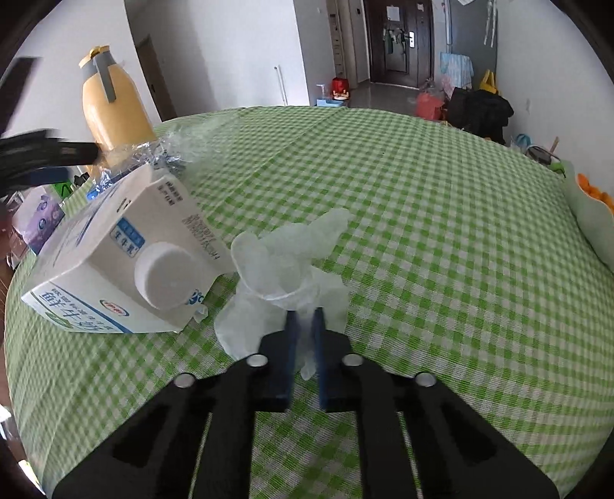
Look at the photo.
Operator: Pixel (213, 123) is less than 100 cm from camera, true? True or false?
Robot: True.
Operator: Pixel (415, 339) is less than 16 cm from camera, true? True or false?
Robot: True.
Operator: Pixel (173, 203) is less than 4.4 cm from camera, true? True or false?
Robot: False.
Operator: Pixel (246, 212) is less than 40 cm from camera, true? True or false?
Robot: True.
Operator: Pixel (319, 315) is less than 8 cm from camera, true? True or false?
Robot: False.
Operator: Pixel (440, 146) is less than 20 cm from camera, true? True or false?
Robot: False.
